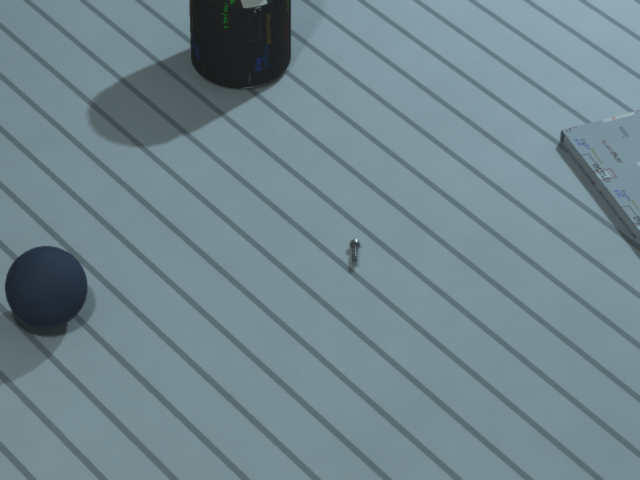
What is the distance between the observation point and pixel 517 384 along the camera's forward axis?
5.010ft

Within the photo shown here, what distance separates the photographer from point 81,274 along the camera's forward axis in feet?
5.059

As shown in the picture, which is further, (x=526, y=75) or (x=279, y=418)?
(x=526, y=75)

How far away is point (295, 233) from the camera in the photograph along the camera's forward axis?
163.9cm

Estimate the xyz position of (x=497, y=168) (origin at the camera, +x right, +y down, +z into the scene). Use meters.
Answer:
(0.134, -0.054, 1.698)

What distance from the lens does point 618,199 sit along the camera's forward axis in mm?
1654

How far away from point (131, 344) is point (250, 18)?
0.302 m

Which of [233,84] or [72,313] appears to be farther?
[233,84]

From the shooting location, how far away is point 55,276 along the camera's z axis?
152.6 centimetres

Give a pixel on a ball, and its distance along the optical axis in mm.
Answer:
[46,287], 1523 mm

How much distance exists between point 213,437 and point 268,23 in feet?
1.254

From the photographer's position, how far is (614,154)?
169.2cm

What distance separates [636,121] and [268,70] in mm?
288

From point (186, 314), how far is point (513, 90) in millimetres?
357

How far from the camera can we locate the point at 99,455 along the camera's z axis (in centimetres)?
147.3

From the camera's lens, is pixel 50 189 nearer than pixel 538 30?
Yes

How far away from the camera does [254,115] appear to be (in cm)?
174.1

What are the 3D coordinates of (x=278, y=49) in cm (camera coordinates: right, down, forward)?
(-3.2, -14.9, 175.0)
